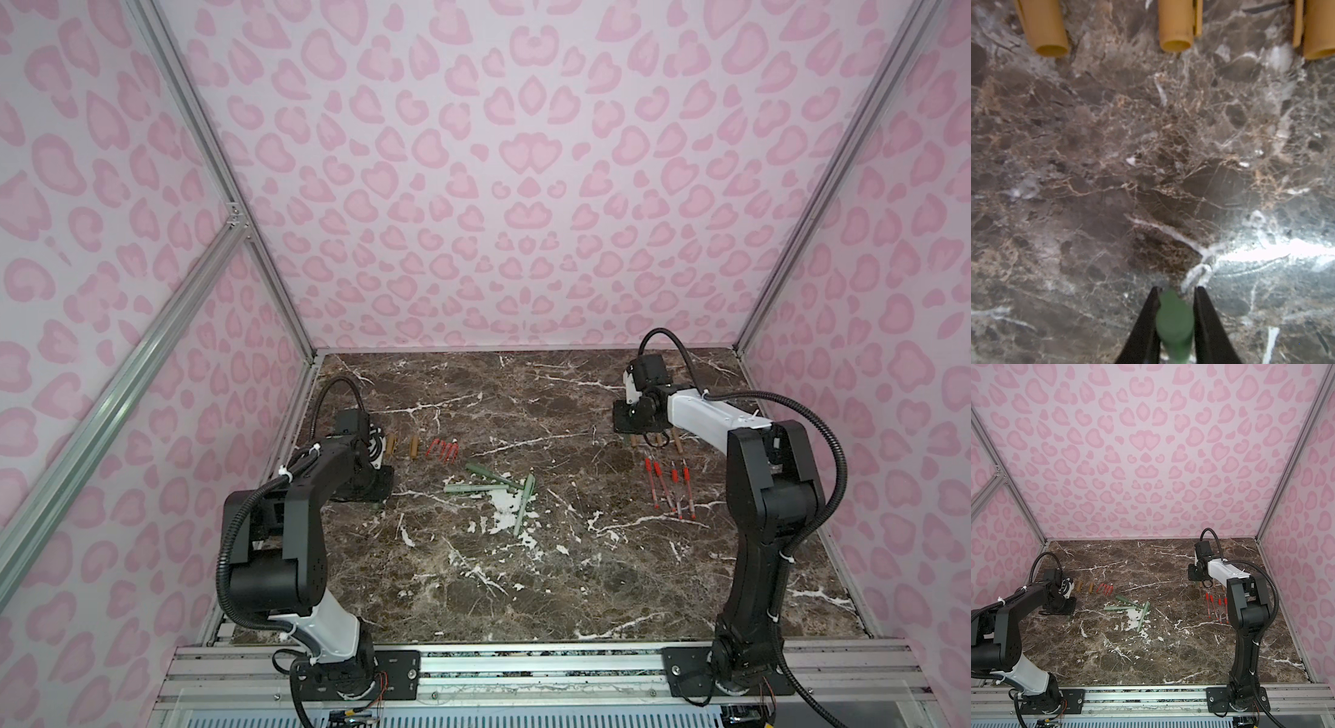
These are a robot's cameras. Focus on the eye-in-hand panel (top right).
<question>From the tips of the fingers, how far forward along the approach axis is the tan caps at (1177,28)? In centimetres, please. Digits only.</question>
<answer>3.0</answer>
<question>what correction lines the end effector up with the tan caps at (1177,28)? horizontal and vertical
In centimetres, please. Digits only. Use signs: + is right and down.</question>
<answer>(0.1, -10.1)</answer>
